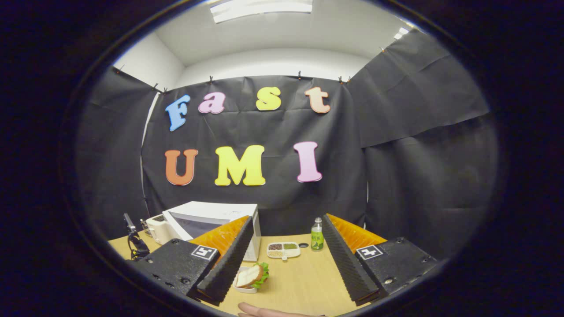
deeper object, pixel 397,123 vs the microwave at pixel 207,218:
Pixel 397,123
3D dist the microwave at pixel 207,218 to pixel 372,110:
121.1 centimeters
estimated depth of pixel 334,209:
91.2 centimeters
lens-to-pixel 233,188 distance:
87.4 centimeters
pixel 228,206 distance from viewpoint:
67.5 centimeters
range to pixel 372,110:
79.0 centimeters
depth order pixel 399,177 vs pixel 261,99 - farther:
Pixel 261,99
